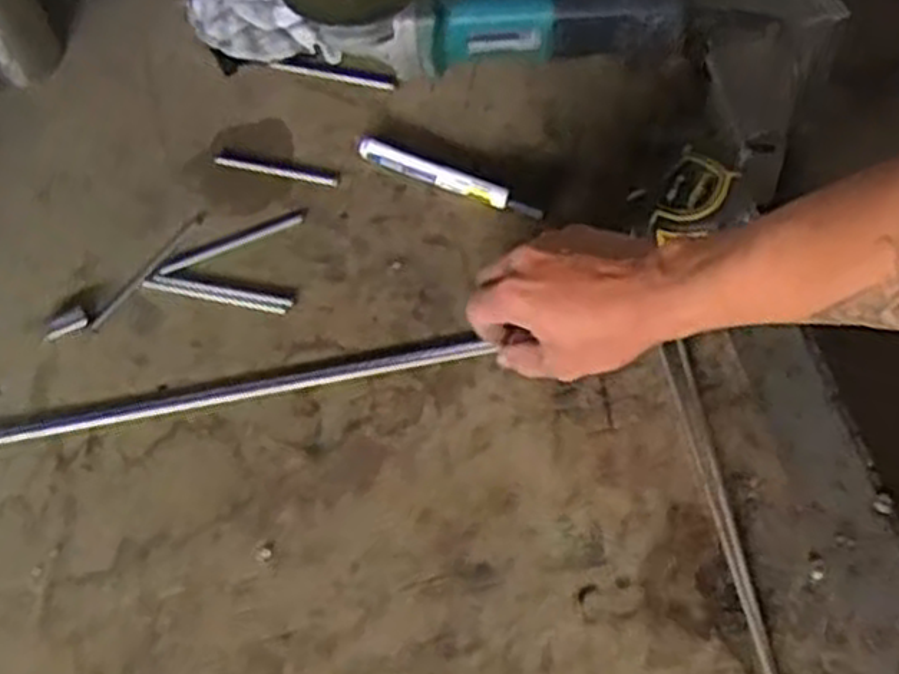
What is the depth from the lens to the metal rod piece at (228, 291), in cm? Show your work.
Edges: (146, 278), (295, 305)
Physical span parallel to the image plane ≈ 10.1 cm
Span in pixels = √((295 − 146)² + (305 − 278)²) = 151 px
Focal length ≈ 1070 px
Depth = focal length × physical span / span in pixels = 1070 × 10.1 / 151 = 71.6 cm
